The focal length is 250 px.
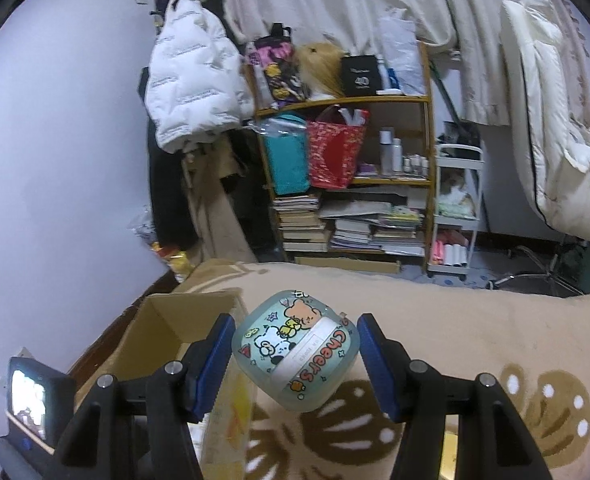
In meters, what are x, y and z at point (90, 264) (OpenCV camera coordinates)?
(-0.898, 0.093, 0.817)

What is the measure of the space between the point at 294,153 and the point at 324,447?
0.881m

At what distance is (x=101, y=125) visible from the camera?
773 millimetres

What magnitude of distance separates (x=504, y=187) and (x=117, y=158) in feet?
6.052

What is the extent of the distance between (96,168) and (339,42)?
116.3cm

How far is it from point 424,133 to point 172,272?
1433mm

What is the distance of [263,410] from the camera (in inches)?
9.58

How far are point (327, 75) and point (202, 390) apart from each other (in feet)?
3.277

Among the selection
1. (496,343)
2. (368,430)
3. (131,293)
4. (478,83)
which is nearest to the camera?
(368,430)

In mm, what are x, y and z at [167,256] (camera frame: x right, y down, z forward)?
(-589, 69, 1045)

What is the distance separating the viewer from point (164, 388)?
5.8 centimetres

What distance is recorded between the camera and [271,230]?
3.910 feet

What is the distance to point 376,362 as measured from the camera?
8.1 centimetres

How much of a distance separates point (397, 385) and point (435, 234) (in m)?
0.993

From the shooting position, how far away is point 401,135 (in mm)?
962

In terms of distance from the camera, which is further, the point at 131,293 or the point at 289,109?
the point at 131,293

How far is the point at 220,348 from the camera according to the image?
0.293ft

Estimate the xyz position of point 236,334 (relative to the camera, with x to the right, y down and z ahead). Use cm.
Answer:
(-2.9, 4.5, 11.2)

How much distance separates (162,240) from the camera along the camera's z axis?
97.9cm

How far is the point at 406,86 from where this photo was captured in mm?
699

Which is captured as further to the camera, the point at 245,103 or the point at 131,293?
the point at 131,293

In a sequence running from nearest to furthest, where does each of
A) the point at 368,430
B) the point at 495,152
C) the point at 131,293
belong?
1. the point at 368,430
2. the point at 495,152
3. the point at 131,293

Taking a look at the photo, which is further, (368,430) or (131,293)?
(131,293)
